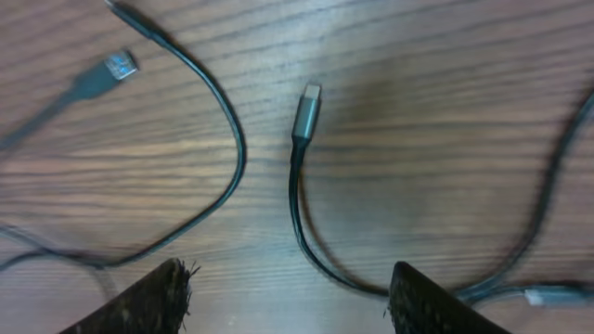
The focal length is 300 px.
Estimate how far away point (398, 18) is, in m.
0.144
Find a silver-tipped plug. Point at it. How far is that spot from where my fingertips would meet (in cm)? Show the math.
Where the fingertips would meet: at (293, 276), depth ~ 9.5 cm
Silver-tipped plug: at (308, 110), depth ~ 15.8 cm
Ahead = object depth - fingertip depth = 15.8 - 9.5 = 6.3 cm
Right of the fingertips ~ 0.8 cm
Down from the fingertips ~ -6.4 cm
Total distance = sqrt(ahead**2 + right**2 + down**2) = sqrt(6.3**2 + 0.8**2 + (-6.4)**2) = 9.0 cm
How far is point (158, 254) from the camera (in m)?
0.215
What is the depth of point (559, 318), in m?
0.186
